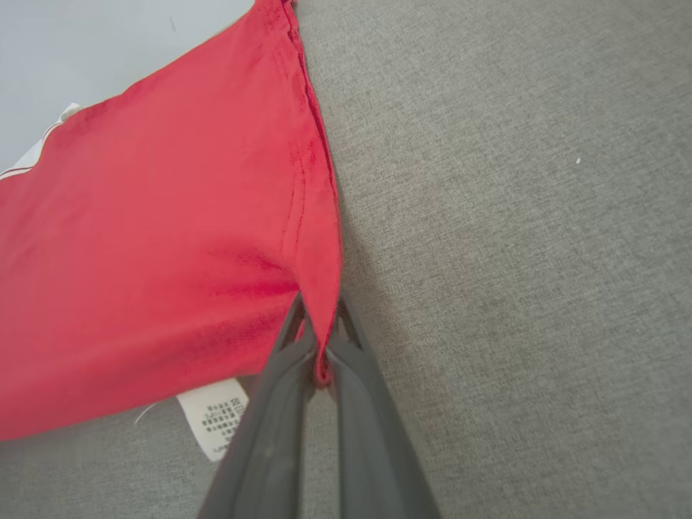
When you look at this photo, can you tell me which of the two, the spot at pixel 615,479 or the spot at pixel 163,386, is positioned farther away from the camera that took it? Reply in plain English.
Answer: Looks like the spot at pixel 163,386.
Estimate how far from the lens the spot at pixel 407,110 is. Report lengths in mm. Reply in plain English.
Answer: About 176 mm.
Please tell me the depth of the spot at pixel 106,385 as seen from the camera. Report lengths in mm. Reply in plain English.
Answer: 164 mm, roughly.
I want the one farther from the camera, the spot at pixel 411,357 or the spot at pixel 590,435. Reply in plain English.
Answer: The farther one is the spot at pixel 411,357.
